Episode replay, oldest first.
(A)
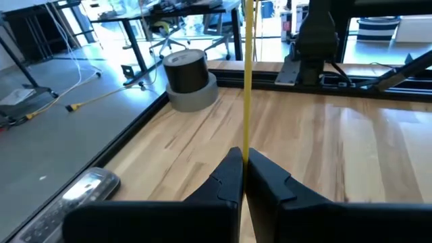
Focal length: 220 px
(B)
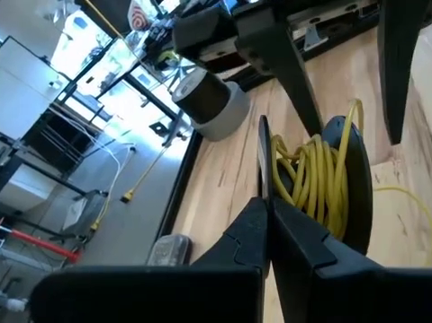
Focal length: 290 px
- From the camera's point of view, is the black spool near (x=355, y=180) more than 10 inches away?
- No
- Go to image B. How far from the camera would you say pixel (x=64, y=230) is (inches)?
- 129.0 inches
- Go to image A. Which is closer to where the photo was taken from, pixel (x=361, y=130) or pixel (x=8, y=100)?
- Pixel (x=361, y=130)
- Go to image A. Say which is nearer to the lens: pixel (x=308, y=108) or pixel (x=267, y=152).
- Pixel (x=267, y=152)
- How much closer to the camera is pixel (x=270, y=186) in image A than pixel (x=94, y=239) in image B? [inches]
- 115.9 inches
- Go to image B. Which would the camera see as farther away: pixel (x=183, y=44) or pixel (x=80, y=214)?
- Pixel (x=80, y=214)
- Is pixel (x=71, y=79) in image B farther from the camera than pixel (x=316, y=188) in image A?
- Yes
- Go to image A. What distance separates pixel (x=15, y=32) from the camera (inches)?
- 136.3 inches
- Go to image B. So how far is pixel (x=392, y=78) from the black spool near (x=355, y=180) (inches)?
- 2.6 inches
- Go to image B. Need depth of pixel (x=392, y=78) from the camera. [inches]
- 5.7 inches
